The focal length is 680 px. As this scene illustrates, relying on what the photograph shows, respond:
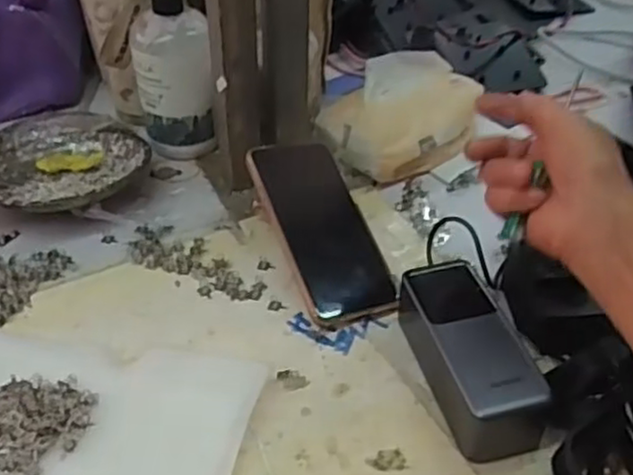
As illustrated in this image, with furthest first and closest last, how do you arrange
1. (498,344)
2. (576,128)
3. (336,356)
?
1. (336,356)
2. (498,344)
3. (576,128)

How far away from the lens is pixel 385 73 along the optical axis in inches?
24.86

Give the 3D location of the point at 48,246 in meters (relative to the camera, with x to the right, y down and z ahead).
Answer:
(-0.221, 0.008, 0.562)

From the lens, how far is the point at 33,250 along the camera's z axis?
557mm

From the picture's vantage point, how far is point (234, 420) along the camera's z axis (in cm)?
42.0

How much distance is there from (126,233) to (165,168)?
3.72 inches

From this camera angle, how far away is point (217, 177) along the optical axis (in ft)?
2.07

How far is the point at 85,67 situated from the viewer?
0.73 metres

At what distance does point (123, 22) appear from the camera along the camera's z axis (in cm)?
60.1

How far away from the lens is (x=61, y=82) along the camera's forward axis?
705 millimetres

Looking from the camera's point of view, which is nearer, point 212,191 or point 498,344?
point 498,344

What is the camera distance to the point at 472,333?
17.46 inches

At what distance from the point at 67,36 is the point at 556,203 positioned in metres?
0.53

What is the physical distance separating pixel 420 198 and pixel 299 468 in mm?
287

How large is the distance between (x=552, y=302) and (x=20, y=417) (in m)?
0.35

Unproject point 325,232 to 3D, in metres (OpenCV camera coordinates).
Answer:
(0.007, -0.004, 0.530)

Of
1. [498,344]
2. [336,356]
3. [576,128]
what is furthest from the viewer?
[336,356]

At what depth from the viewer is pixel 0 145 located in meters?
0.63

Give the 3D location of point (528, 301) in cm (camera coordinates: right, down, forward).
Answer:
(15.1, 4.6, 48.3)

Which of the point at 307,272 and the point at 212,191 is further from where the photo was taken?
the point at 212,191

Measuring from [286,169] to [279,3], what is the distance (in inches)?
4.99

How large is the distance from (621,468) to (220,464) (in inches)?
9.67

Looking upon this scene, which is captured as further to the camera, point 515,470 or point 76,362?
point 76,362
